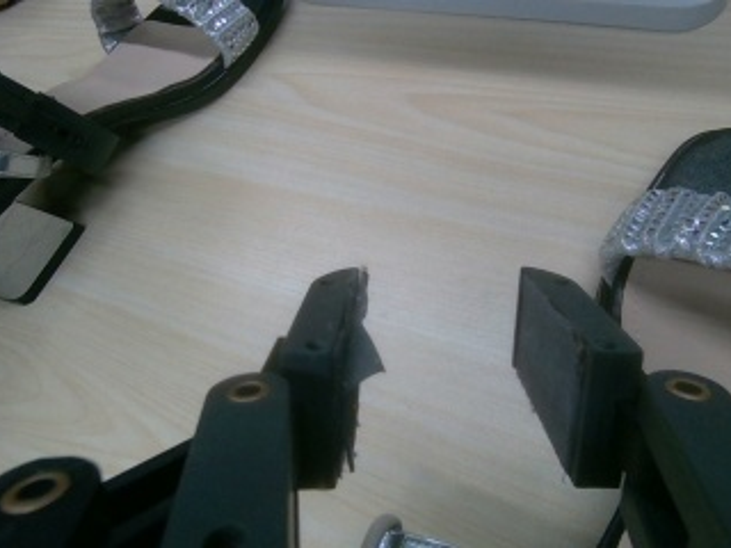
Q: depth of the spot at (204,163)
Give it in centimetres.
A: 26.7 centimetres
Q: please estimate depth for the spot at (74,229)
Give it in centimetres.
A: 26.7 centimetres
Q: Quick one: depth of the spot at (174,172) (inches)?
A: 10.6 inches
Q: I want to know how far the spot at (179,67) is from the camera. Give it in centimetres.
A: 28.2 centimetres
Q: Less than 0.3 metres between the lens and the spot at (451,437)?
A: yes
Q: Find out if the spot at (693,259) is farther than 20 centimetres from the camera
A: no
